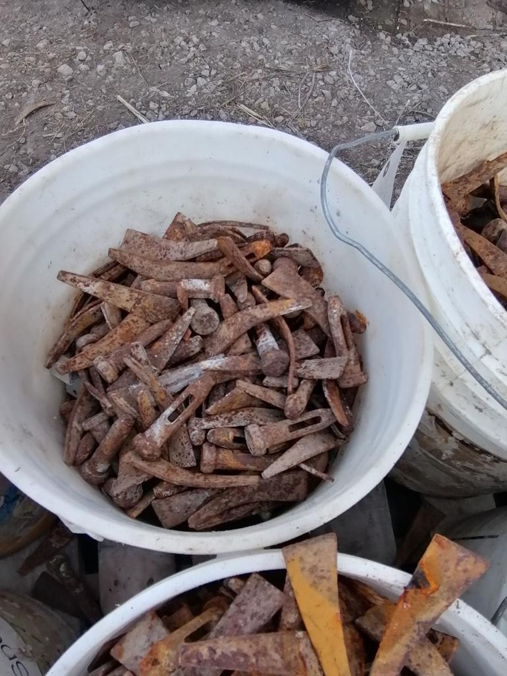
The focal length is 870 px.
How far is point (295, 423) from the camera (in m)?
0.633
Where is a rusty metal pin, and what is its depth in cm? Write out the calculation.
Pixel: (189, 476)
Edges: (128, 461), (257, 482)
Apparent size = √((257 − 128)² + (482 − 461)²) = 131 px
Actual size ≈ 9.1 cm
Distance from the camera = focal length × actual size / apparent size = 870 × 9.1 / 131 = 60.4 cm
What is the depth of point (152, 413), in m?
0.621
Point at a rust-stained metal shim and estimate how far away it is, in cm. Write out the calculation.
Pixel: (124, 296)
Edges: (58, 275), (177, 313)
Apparent size = √((177 − 58)² + (313 − 275)²) = 125 px
Actual size ≈ 9.5 cm
Distance from the camera = focal length × actual size / apparent size = 870 × 9.5 / 125 = 66.1 cm
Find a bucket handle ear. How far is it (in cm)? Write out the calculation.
Pixel: (396, 157)
Edges: (379, 196), (421, 122)
Apparent size = √((421 − 379)² + (196 − 122)²) = 85 px
Actual size ≈ 6.6 cm
Distance from the camera = focal length × actual size / apparent size = 870 × 6.6 / 85 = 67.6 cm
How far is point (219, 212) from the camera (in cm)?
73.4
